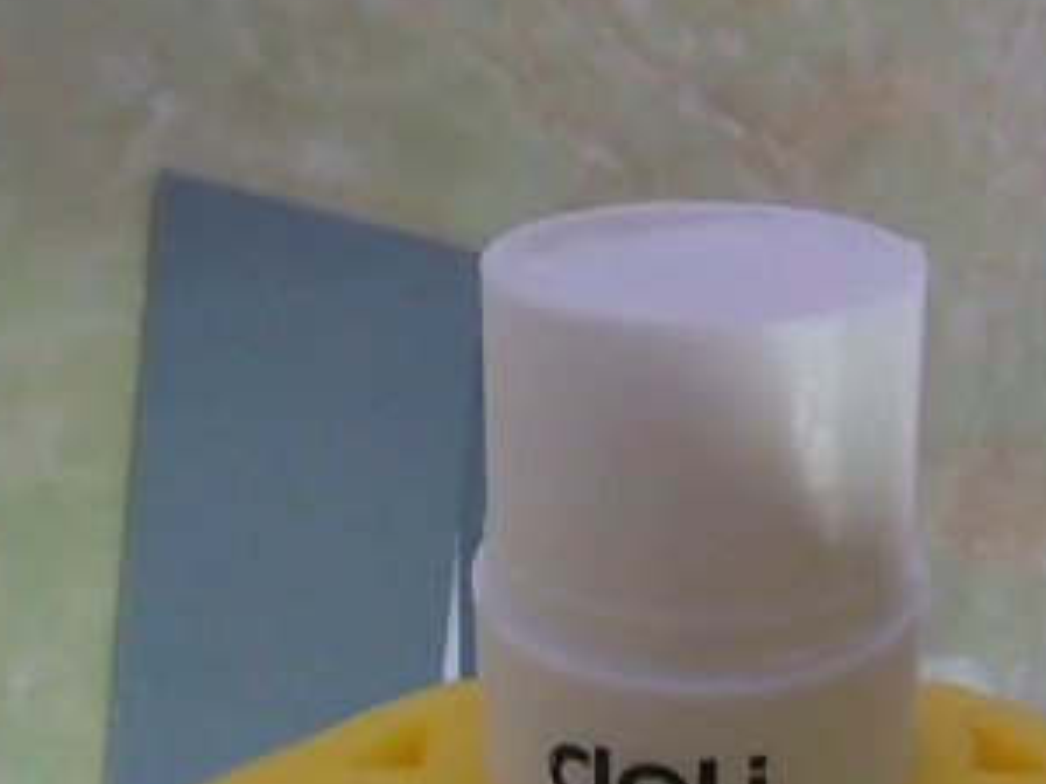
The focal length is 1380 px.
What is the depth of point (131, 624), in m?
0.280
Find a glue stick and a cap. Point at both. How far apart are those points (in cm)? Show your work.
Glue stick: at (697, 572), depth ~ 6.4 cm
Cap: at (704, 362), depth ~ 6.1 cm
Offset in the image plane ~ 1.0 cm
Depth offset = 6.4 - 6.1 = 0.3 cm
Total distance = sqrt(offset in the image plane**2 + depth offset**2) = sqrt(1.0**2 + 0.3**2) = 1.0 cm
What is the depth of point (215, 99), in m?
0.321
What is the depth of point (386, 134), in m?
0.358
